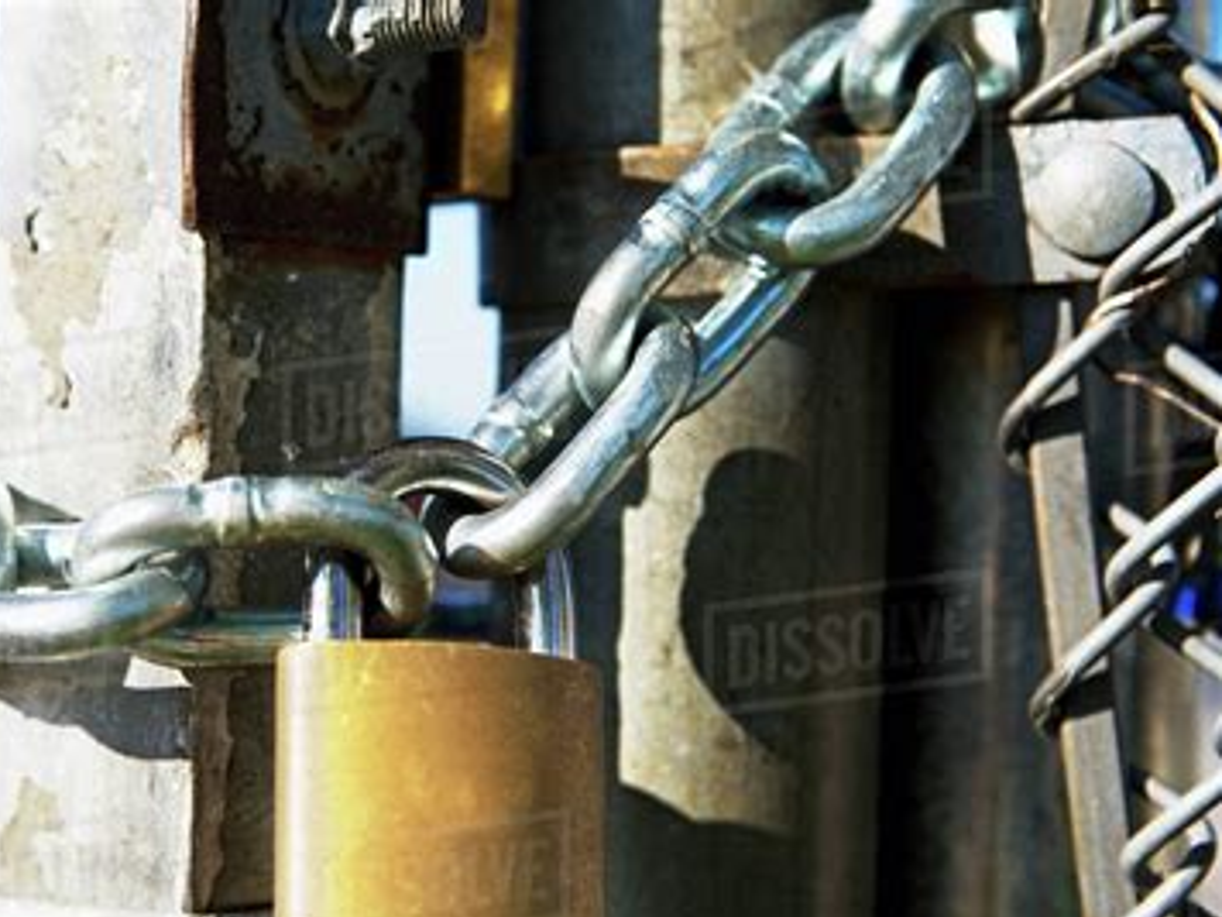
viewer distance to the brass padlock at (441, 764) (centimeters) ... 53.3
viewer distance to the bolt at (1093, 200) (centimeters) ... 58.6
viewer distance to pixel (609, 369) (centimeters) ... 55.9
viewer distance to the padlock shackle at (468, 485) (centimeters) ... 54.8
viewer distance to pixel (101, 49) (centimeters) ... 57.6
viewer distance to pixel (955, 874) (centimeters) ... 61.5
